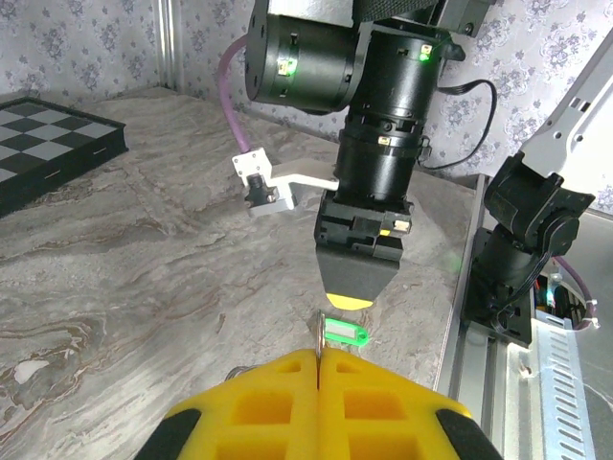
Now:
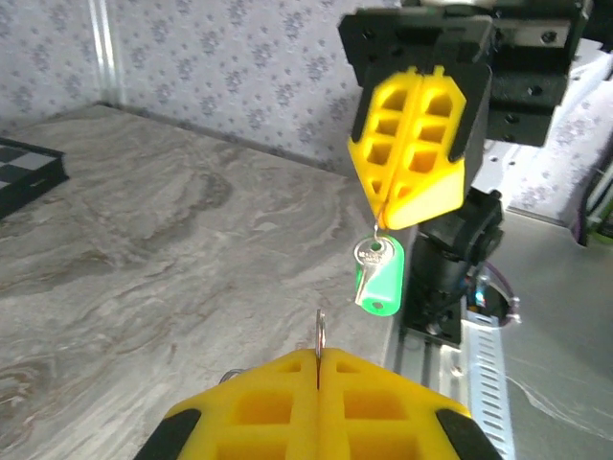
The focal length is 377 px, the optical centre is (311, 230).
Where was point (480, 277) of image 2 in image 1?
[551, 275]
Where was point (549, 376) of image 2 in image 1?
out of view
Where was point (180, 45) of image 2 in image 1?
[240, 28]
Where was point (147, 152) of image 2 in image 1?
[202, 131]
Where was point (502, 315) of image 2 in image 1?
[576, 318]
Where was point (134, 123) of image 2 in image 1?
[191, 103]
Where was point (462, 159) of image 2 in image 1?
moved
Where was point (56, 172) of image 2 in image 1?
[117, 141]
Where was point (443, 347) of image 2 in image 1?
[511, 345]
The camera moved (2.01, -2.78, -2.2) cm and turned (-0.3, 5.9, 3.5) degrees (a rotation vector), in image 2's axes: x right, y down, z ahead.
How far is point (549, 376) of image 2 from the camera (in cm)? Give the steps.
In image 1: out of view, so can't triangulate
Depth ≈ 40.9 cm
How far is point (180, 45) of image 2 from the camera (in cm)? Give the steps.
In image 1: (240, 28)
Lens distortion: small
With the camera's turn undone = (240, 28) rotated by (0.3, -5.9, -3.5) degrees = (186, 26)
Shift in y = 26 - 45 = -19 px
Pixels from centre = 26 - 230 = -204 px
Depth = (focal length * move down - pixels from centre * move ahead) / shift = (377 * (-2.78) - (-204) * (-2.2)) / (-19) = (-1048.06 - 448.8) / (-19) = -1496.86 / (-19) = 78.8 cm
